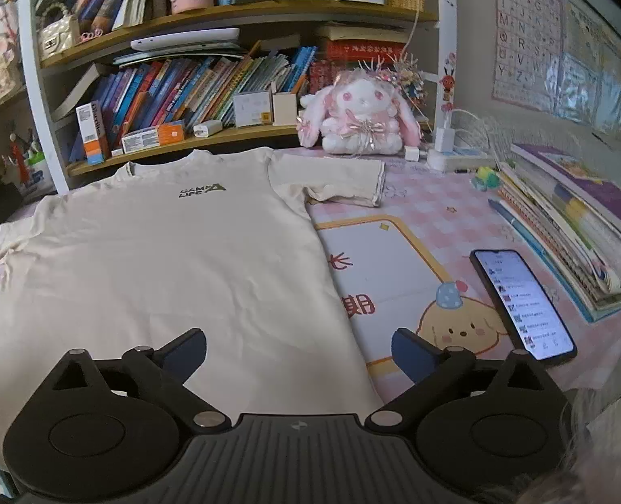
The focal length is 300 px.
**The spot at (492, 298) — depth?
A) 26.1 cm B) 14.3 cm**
A)

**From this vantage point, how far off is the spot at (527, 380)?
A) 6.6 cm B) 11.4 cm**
A)

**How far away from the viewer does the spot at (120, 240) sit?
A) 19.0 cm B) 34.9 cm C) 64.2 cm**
B)

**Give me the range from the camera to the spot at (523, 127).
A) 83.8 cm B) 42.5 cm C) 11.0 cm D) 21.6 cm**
A)

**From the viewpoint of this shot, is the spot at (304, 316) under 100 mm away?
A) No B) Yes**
A)

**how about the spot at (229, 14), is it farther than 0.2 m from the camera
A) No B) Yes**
B)

